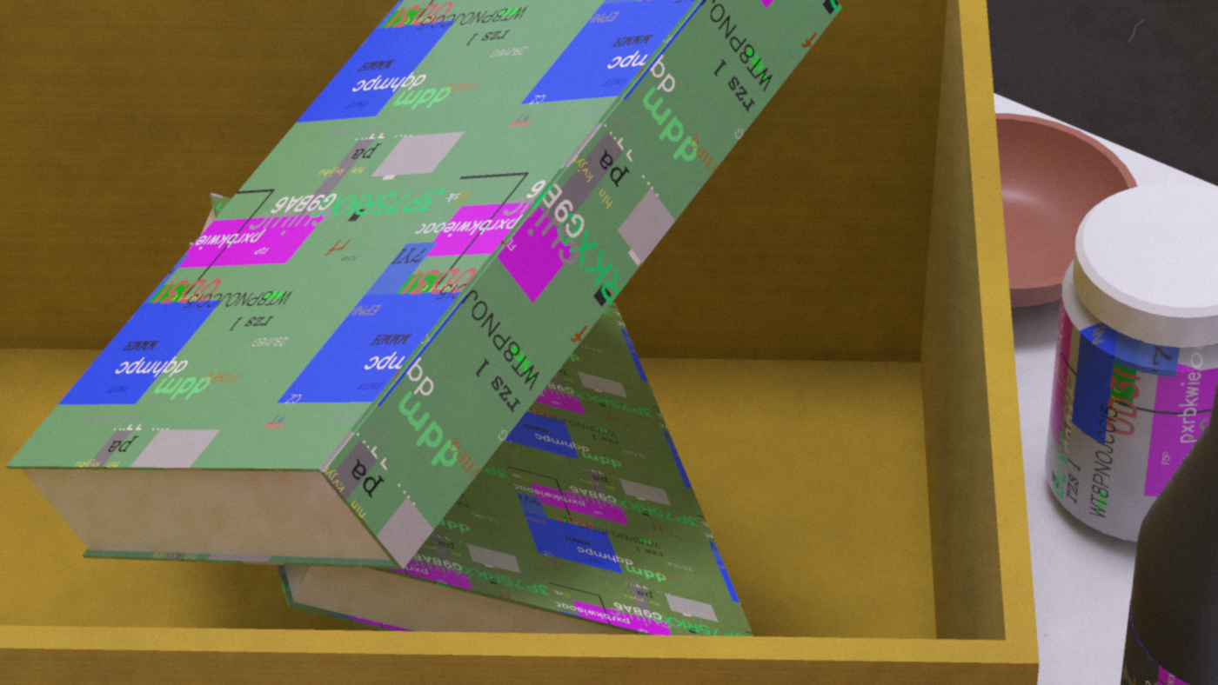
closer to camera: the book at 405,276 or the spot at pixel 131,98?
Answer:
the book at 405,276
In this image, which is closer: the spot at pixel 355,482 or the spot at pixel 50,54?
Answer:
the spot at pixel 355,482
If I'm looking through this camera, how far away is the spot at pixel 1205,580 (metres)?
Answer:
about 1.23 m
